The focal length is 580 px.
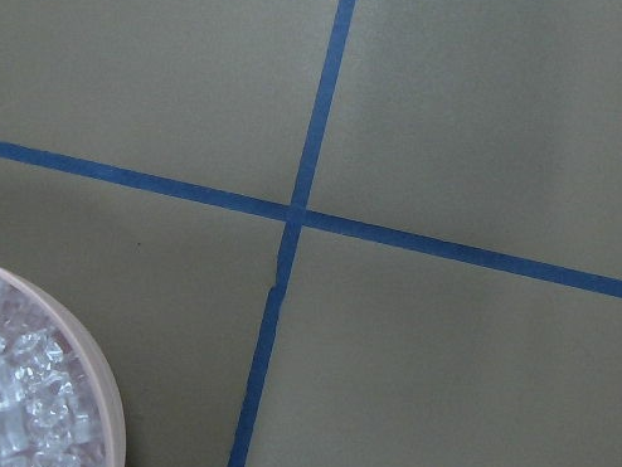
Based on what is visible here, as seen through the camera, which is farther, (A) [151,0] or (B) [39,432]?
(A) [151,0]

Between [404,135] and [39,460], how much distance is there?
271 millimetres

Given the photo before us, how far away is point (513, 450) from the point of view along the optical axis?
34.1 centimetres

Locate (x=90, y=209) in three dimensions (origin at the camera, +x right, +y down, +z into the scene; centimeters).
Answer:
(-13.6, -1.5, 35.8)

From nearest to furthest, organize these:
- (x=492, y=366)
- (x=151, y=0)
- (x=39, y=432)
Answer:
(x=39, y=432)
(x=492, y=366)
(x=151, y=0)

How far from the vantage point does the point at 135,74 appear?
36.5 centimetres

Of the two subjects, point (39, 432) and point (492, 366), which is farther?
point (492, 366)

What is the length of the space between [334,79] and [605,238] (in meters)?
0.189

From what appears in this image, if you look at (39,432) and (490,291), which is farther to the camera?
(490,291)

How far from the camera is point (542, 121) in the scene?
0.356 m

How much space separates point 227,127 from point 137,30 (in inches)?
3.34

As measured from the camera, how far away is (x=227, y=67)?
1.193 feet

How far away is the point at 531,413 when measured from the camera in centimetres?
34.3

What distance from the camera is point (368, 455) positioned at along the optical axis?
13.50 inches

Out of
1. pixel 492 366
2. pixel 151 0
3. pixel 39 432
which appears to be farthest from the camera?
pixel 151 0

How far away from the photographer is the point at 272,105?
14.21 inches

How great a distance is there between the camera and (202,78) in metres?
0.363

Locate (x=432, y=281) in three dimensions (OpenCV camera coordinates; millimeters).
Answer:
(73, 29, 350)

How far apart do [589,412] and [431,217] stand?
0.482ft

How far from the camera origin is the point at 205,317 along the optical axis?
1.153ft

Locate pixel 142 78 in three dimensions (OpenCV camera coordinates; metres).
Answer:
(-0.105, -0.097, 0.364)

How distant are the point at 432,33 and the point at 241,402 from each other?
0.254 m

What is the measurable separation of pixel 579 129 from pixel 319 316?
19.5 cm
